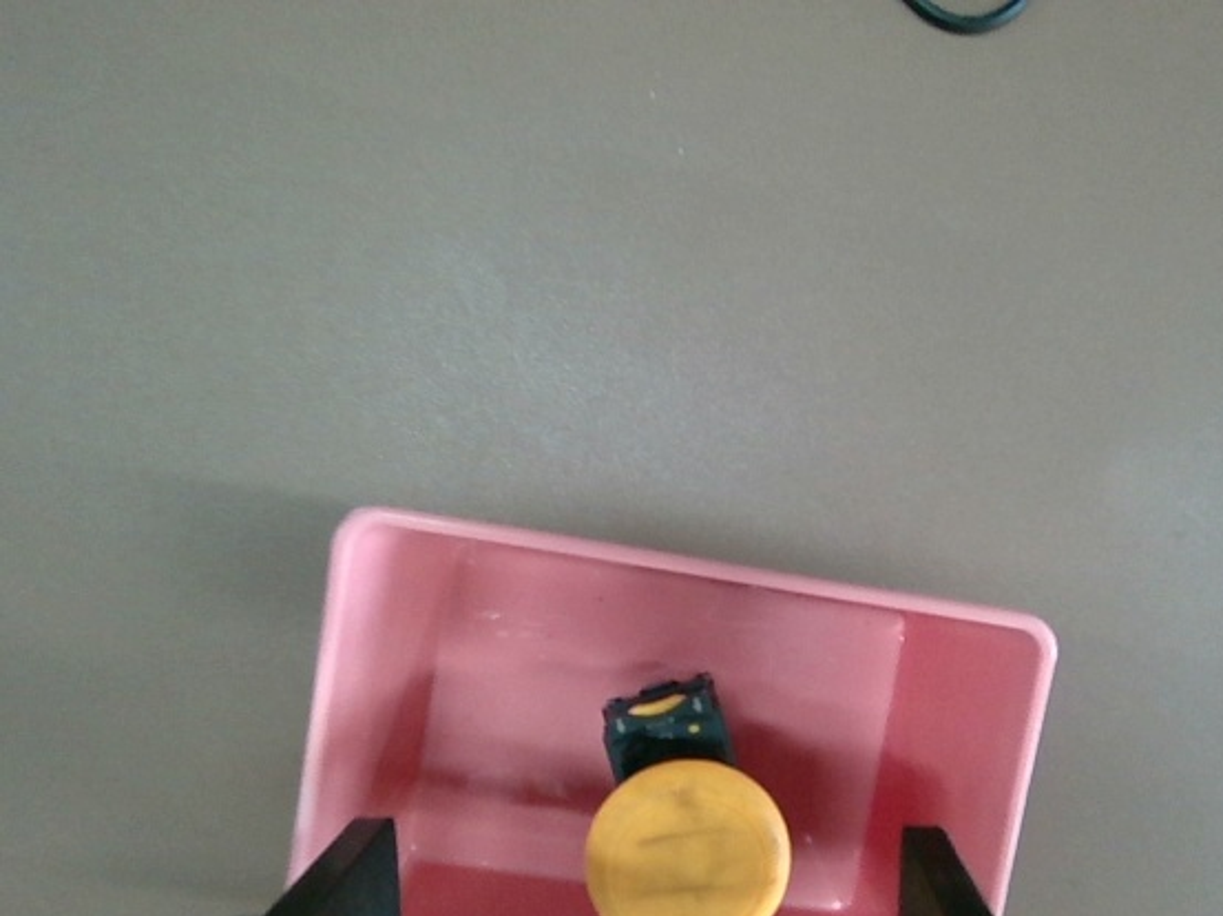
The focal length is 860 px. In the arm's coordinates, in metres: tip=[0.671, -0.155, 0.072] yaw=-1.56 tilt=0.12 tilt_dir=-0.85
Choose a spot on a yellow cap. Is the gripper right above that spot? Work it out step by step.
Yellow cap: pixel (691, 841)
Going straight down, the gripper lands at: (656, 846)
Error right in the image: about 0.006 m
Error up in the image: about 0.003 m
Image right, in the arm's axes = (cos(yaw), sin(yaw)) = (cos(-1.56), sin(-1.56)) = (0.011, -1.000)
Image up, in the arm's axes = (-sin(yaw), cos(yaw)) = (1.000, 0.011)
Move = error right * image right + error up * image up = 0.006 * (0.011, -1.000) + 0.003 * (1.000, 0.011) = (0.003, -0.006) m
New position = tip + move = (0.671, -0.155) + (0.003, -0.006) = (0.674, -0.161) m
Distance to move = sqrt(0.003^2 + (-0.006)^2) = 0.007 m
Lined up (within 0.02 m)? 0.007 < 0.02, so yes
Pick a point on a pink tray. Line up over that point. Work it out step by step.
Pink tray: pixel (881, 709)
Going straight down, the gripper lands at: (656, 846)
Error right in the image: about 0.067 m
Error up in the image: about 0.006 m
Image right, in the arm's axes = (cos(yaw), sin(yaw)) = (cos(-1.56), sin(-1.56)) = (0.011, -1.000)
Image up, in the arm's axes = (-sin(yaw), cos(yaw)) = (1.000, 0.011)
Move = error right * image right + error up * image up = 0.067 * (0.011, -1.000) + 0.006 * (1.000, 0.011) = (0.007, -0.067) m
New position = tip + move = (0.671, -0.155) + (0.007, -0.067) = (0.678, -0.222) m
Distance to move = sqrt(0.007^2 + (-0.067)^2) = 0.067 m
Lined up already (within 0.02 m)? 0.067 >= 0.02, so no
